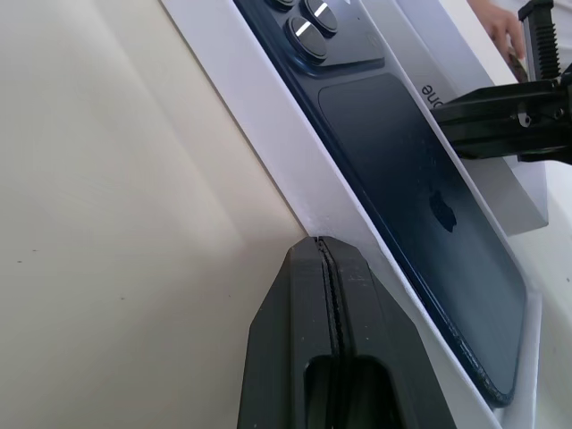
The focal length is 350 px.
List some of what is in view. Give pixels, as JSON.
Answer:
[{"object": "phone", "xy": [402, 171]}]

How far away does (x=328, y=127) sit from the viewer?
0.307 feet

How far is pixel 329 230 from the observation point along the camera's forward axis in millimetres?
96

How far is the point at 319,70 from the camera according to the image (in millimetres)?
103

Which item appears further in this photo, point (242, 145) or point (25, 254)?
point (242, 145)

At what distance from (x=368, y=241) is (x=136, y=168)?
6.2 cm

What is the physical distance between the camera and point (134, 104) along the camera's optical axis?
0.323 ft

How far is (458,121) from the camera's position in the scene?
16.1cm

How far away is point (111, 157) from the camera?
8.8 centimetres

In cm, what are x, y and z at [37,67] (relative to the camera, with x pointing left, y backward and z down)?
(6.1, -8.6, -3.7)

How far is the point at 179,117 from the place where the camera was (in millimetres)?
103

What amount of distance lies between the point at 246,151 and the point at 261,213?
21 millimetres

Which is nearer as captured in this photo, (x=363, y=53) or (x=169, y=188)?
(x=169, y=188)

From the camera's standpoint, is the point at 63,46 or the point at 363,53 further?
the point at 363,53

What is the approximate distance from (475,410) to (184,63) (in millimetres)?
127

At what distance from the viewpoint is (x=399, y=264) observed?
90 mm

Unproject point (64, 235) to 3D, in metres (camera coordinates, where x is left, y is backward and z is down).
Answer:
(0.048, -0.076, 0.004)

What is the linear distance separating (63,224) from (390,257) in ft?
0.249
